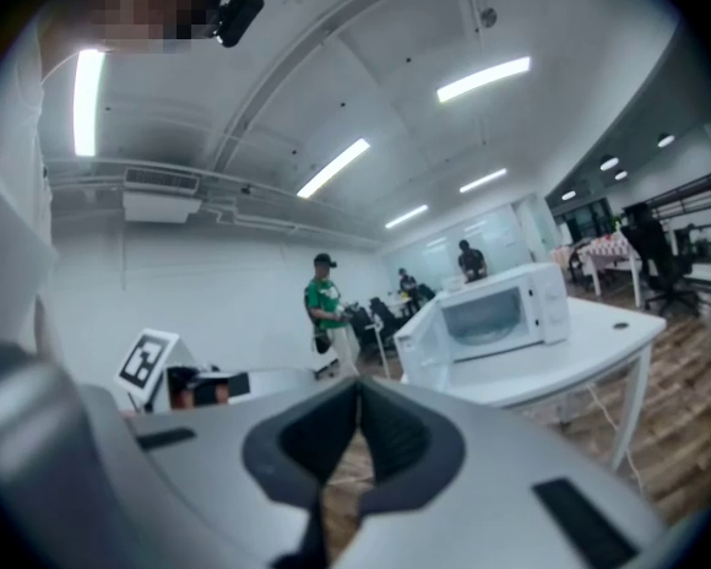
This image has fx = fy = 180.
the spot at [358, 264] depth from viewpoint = 17 feet
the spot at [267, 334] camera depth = 9 feet
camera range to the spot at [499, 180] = 13 feet
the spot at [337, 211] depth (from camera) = 16 feet
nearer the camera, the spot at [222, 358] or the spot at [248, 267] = the spot at [222, 358]
